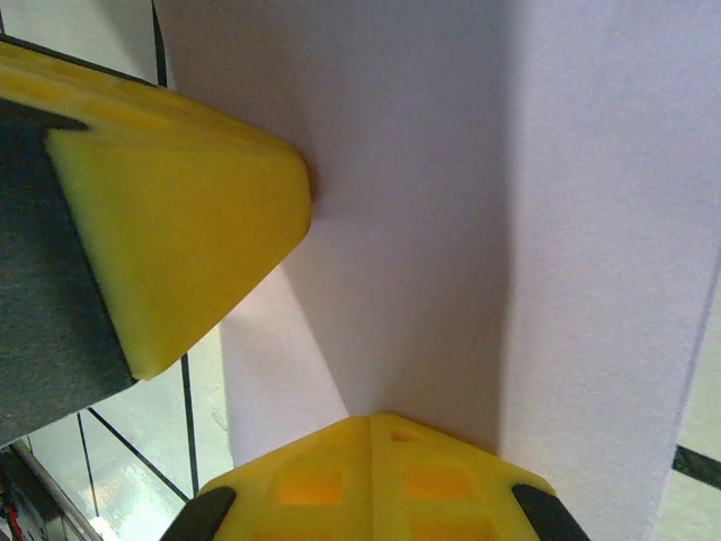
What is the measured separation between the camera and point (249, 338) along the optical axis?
0.113 meters

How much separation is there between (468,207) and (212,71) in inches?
2.58

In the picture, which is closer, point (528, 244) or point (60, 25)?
point (528, 244)

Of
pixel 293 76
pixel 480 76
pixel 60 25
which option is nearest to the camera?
pixel 480 76

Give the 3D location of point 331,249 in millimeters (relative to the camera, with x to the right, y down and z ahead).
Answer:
(-6, -5, 88)

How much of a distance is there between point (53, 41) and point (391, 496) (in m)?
0.162

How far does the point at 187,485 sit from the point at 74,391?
0.391ft

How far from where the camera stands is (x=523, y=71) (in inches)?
2.33

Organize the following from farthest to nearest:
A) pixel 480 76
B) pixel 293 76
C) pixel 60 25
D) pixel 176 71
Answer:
pixel 60 25, pixel 176 71, pixel 293 76, pixel 480 76

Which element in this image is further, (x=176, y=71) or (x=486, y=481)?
(x=176, y=71)

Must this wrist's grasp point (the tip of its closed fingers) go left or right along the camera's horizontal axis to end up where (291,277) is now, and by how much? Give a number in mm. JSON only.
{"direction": "left", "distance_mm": 17}

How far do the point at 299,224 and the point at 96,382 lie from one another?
0.131 feet

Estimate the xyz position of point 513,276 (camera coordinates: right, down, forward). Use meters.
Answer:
(0.023, 0.000, 0.067)

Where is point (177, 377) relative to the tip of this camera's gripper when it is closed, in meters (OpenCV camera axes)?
(-0.061, -0.001, 0.050)

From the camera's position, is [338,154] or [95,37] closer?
[338,154]

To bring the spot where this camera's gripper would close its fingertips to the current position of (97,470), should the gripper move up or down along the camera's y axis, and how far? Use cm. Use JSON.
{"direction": "down", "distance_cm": 6.5}

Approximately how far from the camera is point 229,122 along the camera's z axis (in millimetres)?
83

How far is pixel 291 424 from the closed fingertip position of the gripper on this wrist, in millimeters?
27

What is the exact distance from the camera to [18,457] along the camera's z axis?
1.072ft

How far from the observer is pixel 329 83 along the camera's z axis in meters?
0.079

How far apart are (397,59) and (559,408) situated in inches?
2.36

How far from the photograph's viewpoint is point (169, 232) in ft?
0.190

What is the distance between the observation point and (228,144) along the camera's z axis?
0.065 m

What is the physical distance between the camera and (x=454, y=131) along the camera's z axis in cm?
6.7

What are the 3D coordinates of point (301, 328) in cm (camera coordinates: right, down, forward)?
(-1.3, 1.2, 10.0)

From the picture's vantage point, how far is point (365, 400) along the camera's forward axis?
0.093m

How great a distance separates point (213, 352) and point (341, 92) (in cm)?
8.1
